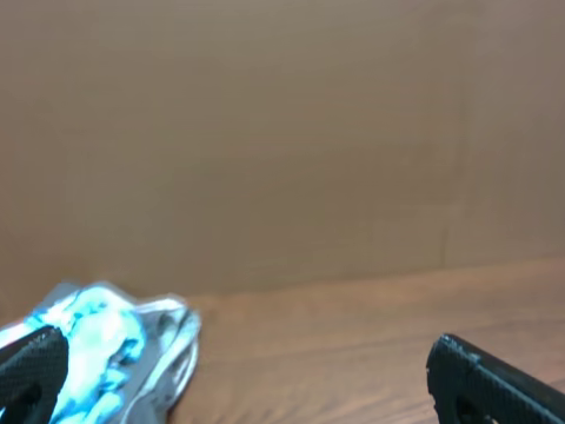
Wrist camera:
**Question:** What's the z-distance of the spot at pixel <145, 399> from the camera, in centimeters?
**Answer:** 39.7 cm

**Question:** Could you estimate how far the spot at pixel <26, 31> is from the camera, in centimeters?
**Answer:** 45.0 cm

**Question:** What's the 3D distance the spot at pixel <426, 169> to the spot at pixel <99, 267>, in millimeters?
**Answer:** 573 mm

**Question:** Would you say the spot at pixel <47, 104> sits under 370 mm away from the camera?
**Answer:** No

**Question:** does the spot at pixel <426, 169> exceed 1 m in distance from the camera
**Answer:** No

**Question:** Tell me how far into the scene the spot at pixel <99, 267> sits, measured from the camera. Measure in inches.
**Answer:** 24.9 in

